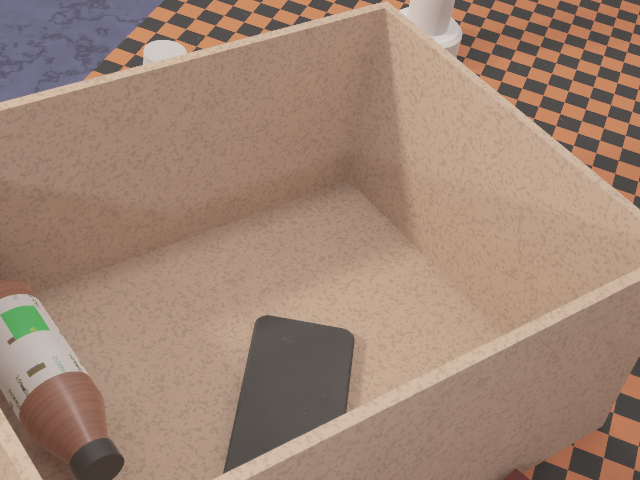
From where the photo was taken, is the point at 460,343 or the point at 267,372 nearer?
the point at 267,372

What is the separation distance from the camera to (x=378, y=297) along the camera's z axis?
814 millimetres

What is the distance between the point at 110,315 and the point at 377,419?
0.297m

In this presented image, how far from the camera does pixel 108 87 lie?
0.686 m

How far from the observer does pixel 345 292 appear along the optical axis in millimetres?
813

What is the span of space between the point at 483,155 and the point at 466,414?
0.753 ft

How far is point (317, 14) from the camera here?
1100mm

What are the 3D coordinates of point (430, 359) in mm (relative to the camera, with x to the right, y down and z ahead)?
(79, 86, 776)

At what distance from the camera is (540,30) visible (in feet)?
3.737

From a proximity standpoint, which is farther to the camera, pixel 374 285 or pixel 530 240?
pixel 374 285

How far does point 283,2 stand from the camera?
1107 mm

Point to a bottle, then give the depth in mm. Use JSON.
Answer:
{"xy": [52, 387], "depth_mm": 651}

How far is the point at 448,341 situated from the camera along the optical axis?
79.1 centimetres

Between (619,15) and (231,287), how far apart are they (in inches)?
24.37

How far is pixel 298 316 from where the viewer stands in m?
0.788

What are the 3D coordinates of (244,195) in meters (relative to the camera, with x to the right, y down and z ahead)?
(-0.059, -0.034, 0.839)

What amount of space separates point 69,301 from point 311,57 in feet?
0.807
